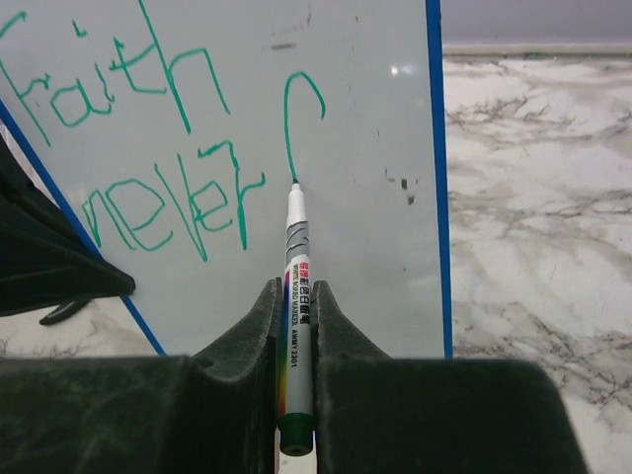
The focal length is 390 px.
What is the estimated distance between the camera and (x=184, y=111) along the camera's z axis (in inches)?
7.19

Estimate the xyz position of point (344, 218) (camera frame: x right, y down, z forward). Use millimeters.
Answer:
(14, -12, 213)

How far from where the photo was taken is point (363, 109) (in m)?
0.178

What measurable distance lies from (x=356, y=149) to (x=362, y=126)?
0.012 meters

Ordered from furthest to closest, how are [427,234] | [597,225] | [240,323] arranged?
[597,225] → [427,234] → [240,323]

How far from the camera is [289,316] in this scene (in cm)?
12.1

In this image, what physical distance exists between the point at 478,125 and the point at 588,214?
0.492ft

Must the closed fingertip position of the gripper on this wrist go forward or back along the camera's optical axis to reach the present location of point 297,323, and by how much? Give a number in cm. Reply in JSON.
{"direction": "back", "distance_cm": 3.2}

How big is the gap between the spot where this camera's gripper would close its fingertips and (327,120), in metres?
0.083

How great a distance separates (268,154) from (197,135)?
36 mm

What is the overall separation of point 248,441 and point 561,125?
0.467 meters

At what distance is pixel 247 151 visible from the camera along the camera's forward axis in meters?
0.194

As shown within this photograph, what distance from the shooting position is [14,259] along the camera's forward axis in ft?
0.693

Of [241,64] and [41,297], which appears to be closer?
[241,64]

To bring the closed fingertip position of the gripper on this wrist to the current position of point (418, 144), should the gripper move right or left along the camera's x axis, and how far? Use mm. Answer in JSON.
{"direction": "right", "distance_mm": 53}

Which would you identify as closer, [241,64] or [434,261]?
[241,64]

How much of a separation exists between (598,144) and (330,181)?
1.119 feet

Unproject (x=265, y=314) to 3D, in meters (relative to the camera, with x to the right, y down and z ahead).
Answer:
(-0.015, 0.021, 0.108)

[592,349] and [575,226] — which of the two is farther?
[575,226]

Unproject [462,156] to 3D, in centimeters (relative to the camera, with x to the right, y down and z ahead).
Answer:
(15.5, -9.0, 41.6)

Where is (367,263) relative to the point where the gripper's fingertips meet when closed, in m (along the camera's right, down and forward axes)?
(0.035, -0.006, 0.081)

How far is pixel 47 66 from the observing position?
0.565 feet

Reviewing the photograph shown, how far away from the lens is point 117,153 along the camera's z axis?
196mm

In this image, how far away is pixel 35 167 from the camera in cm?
20.1

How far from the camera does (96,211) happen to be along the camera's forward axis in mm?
216

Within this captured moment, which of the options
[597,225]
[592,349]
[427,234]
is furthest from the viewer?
[597,225]

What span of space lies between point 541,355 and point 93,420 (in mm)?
338
